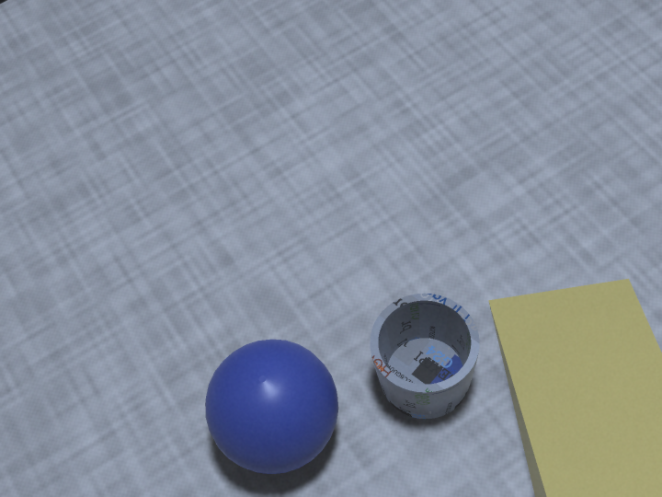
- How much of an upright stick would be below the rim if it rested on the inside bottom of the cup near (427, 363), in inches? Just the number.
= 1.5
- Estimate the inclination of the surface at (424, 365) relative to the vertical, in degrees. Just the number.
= 90
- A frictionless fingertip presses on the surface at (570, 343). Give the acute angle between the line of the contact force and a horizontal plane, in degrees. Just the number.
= 75
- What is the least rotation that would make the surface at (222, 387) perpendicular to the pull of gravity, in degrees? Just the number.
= 37
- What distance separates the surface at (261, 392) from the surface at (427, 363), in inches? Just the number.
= 4.2
